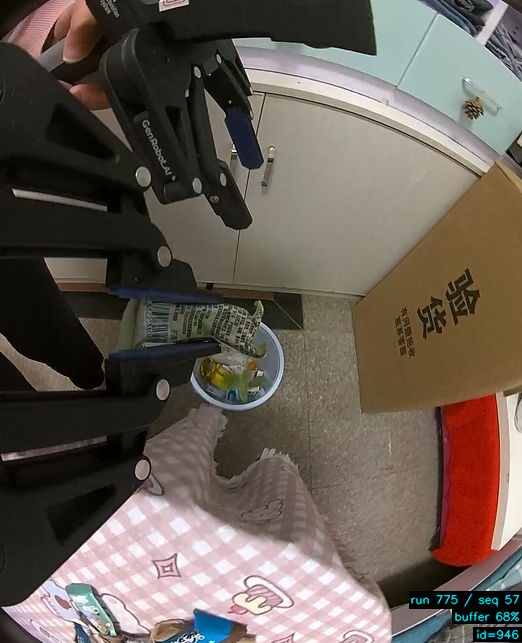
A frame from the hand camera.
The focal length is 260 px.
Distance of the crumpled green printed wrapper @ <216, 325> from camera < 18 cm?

Yes.

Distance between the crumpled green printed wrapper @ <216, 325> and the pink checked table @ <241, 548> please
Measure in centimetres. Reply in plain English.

The real-world distance between the crumpled green printed wrapper @ <216, 325> and the pink checked table @ <241, 548> is approximately 16.7 cm.

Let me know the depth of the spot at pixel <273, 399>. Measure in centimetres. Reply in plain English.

In this image, the depth of the spot at pixel <273, 399> is roughly 86.7 cm.

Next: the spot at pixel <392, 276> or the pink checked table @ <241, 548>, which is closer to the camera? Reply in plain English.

Of the pink checked table @ <241, 548> and the spot at pixel <392, 276>, the one nearer the lens is the pink checked table @ <241, 548>.

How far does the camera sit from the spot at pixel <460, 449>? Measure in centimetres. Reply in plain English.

Relative to the camera, the spot at pixel <460, 449> sits at a depth of 68.4 cm.

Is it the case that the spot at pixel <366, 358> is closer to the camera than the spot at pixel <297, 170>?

No.

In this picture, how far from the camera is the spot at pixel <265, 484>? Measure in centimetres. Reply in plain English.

From the viewpoint of this photo, the spot at pixel <265, 484> is 32.3 cm away.

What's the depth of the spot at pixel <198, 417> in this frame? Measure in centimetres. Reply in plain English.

The range from the camera to the spot at pixel <198, 417> is 45.7 cm.

